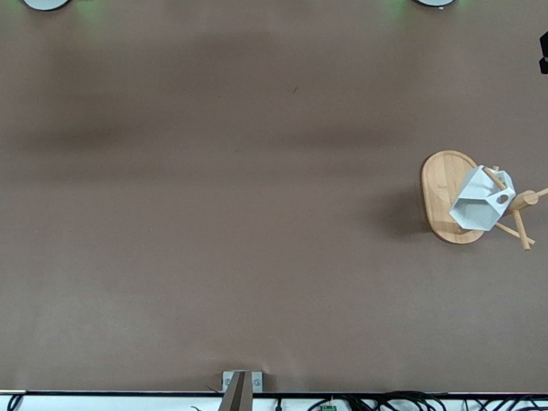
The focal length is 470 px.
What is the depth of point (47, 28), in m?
1.284
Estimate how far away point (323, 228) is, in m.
1.070
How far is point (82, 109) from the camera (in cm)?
119.3
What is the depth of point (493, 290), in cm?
102.1
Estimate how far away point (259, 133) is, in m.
1.159
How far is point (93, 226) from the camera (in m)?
1.088
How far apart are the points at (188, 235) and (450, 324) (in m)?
0.595
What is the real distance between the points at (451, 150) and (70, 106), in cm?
94.7
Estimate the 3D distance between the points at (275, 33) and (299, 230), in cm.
52.7
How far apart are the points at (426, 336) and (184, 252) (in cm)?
54.4
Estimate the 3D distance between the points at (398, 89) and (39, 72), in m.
0.932
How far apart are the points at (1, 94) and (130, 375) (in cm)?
76.2
